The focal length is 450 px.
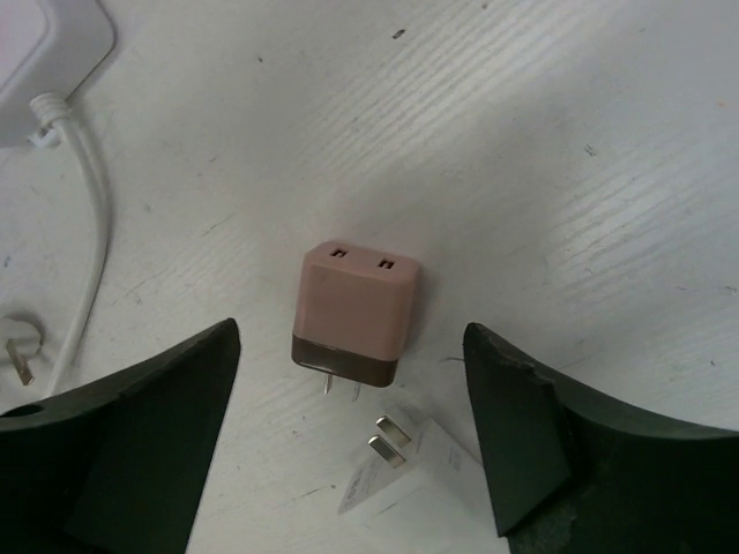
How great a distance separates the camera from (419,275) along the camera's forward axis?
0.577 ft

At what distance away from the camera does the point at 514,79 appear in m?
0.145

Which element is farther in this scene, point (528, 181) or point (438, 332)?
point (438, 332)

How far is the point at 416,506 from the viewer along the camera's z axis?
0.175 meters

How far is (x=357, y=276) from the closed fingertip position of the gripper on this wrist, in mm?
20

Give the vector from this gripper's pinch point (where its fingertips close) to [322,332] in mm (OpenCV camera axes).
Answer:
(-11, 1, 15)

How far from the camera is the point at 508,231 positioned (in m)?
0.162

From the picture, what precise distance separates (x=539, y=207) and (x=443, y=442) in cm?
10.2

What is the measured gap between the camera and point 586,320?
0.545 ft

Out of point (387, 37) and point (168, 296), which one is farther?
point (168, 296)

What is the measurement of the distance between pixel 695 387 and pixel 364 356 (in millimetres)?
122

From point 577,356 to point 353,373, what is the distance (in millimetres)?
85

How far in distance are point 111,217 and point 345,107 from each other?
12.1 cm

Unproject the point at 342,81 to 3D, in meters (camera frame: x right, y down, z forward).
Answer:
(-0.010, -0.071, 0.159)

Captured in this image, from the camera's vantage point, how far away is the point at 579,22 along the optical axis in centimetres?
13.6

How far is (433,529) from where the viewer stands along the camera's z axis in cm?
17.7

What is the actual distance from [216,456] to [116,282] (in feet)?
0.340

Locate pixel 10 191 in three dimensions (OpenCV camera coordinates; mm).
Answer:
(-171, -44, 213)

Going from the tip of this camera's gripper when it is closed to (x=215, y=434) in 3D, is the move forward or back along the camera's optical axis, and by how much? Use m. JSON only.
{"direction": "back", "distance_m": 0.024}

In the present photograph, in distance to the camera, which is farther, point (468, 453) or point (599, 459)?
point (468, 453)

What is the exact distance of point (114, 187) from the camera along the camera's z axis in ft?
0.649

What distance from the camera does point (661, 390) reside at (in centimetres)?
16.8

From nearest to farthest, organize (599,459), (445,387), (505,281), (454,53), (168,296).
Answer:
1. (599,459)
2. (454,53)
3. (505,281)
4. (445,387)
5. (168,296)

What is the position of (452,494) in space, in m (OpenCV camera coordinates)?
(0.031, 0.080, 0.171)

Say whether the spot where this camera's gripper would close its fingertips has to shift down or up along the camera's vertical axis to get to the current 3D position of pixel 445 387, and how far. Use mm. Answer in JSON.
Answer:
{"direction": "down", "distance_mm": 27}

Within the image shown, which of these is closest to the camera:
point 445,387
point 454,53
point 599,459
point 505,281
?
point 599,459
